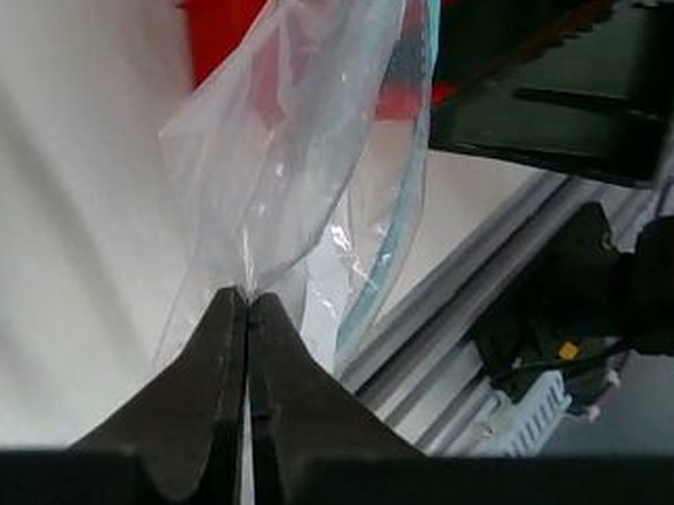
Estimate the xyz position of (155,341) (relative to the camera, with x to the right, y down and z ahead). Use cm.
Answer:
(-9.5, 4.6, 42.0)

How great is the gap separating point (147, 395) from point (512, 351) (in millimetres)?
544

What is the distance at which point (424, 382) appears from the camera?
55.9 cm

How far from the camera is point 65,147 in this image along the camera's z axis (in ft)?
1.28

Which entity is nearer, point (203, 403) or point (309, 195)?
point (203, 403)

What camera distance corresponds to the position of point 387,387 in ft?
1.75

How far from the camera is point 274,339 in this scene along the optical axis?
113mm

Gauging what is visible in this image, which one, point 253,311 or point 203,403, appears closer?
point 203,403

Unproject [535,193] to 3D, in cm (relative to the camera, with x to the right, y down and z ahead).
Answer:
(15.6, -4.8, 66.2)

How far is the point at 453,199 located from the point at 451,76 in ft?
0.76

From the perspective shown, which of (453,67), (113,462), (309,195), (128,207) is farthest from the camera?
(128,207)

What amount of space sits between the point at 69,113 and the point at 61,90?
12mm

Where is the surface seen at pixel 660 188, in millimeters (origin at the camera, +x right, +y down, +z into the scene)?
(307, -62, 802)

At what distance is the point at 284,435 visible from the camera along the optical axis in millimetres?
81

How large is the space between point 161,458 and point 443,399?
0.51m

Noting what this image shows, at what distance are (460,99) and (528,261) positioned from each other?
382 millimetres

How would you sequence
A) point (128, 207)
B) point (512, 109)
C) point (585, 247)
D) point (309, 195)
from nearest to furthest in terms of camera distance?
1. point (309, 195)
2. point (512, 109)
3. point (128, 207)
4. point (585, 247)

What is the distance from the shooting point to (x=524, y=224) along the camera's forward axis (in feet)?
2.13

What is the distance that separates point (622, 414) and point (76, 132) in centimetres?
53.8

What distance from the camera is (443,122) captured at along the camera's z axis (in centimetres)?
27.9

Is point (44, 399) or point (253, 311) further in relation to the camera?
point (44, 399)

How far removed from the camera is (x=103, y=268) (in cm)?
40.2

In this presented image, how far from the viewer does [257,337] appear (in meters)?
0.12
